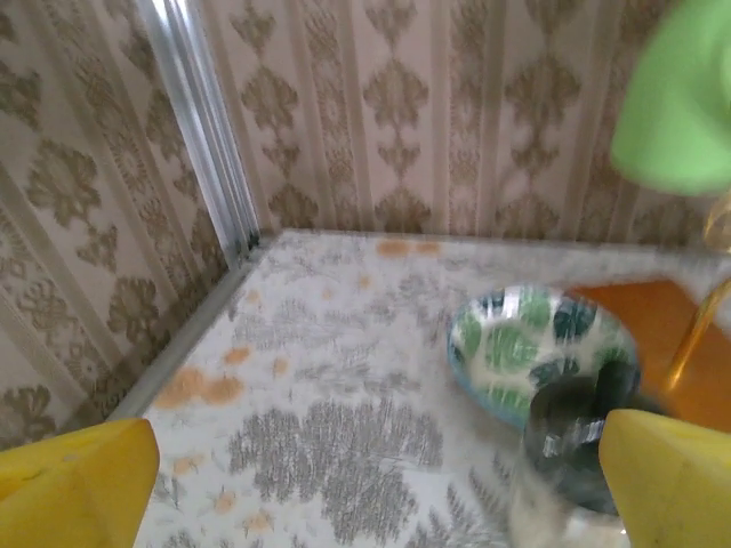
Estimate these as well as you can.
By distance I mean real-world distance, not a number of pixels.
What is the direct line distance between pixel (225, 348) and pixel (102, 315)? Round it. Answer: 12cm.
How far into the scene is pixel (102, 315), counting from the camera? Round it. Answer: 41cm.
Report the depth value at pixel (391, 47). Round it. Answer: 42cm.
which is nearer, pixel (479, 40) or pixel (540, 224) Answer: Pixel (479, 40).
What depth does the camera see pixel (104, 410) at? Round it. Answer: 42cm.
How far from the camera would you say pixel (225, 348) is? Round it. Answer: 41cm.
Find the distance between pixel (29, 69) and the camera. Round it. Answer: 33cm.
How long would a straight line from pixel (104, 410) to pixel (29, 69) be? Round it. Answer: 29cm.
